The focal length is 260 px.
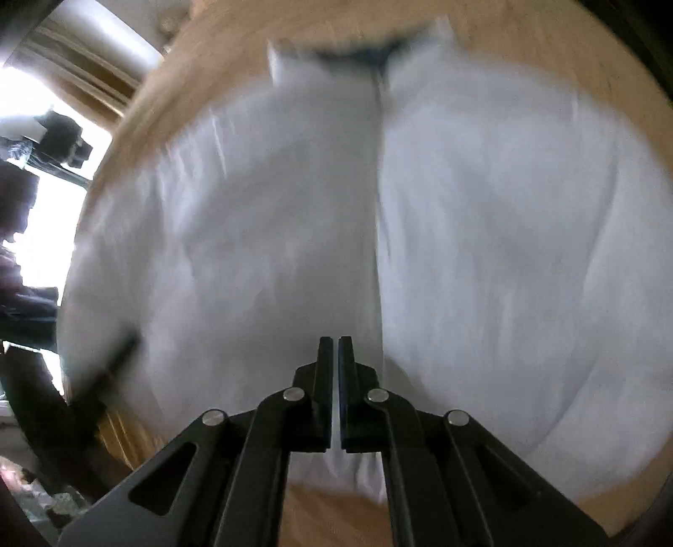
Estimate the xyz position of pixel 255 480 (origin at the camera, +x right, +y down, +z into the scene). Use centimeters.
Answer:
(-1.7, 4.5, 4.2)

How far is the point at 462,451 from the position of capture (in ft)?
0.16

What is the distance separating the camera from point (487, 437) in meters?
0.05

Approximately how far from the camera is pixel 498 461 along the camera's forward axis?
0.144 ft

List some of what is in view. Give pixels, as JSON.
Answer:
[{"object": "tan bedcover", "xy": [332, 521]}, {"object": "white padded quilted jacket", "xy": [483, 235]}, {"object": "bright window", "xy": [54, 219]}]

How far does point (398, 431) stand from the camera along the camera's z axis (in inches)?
2.29

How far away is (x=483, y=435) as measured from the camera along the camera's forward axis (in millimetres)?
52

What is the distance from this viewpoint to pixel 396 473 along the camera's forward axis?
0.05 meters

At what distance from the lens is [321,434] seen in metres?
0.06

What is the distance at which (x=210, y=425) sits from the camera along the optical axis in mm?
57
